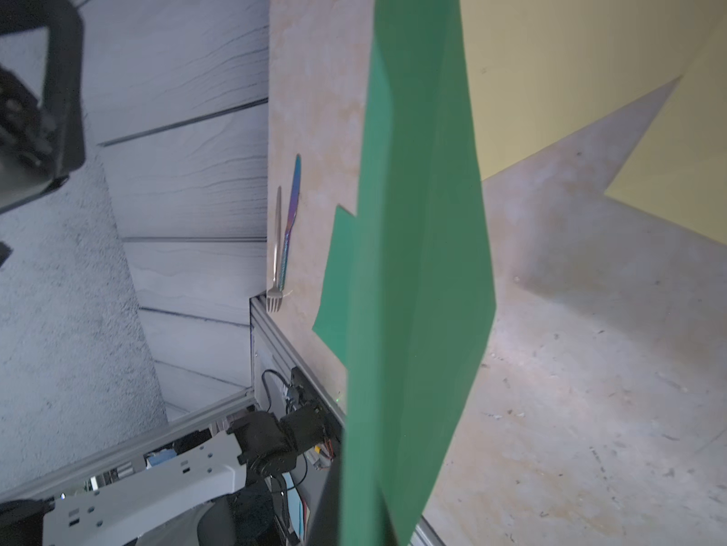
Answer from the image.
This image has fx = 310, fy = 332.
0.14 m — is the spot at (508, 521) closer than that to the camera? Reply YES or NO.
NO.
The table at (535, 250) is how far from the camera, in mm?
Somewhere near 217 mm.
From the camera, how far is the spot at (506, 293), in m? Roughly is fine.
It's 0.24 m away.
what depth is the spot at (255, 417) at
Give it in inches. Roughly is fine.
Looks like 18 in.
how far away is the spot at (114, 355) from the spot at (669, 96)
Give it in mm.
About 750 mm, straight-line.
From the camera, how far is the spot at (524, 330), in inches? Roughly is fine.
That's 9 in.
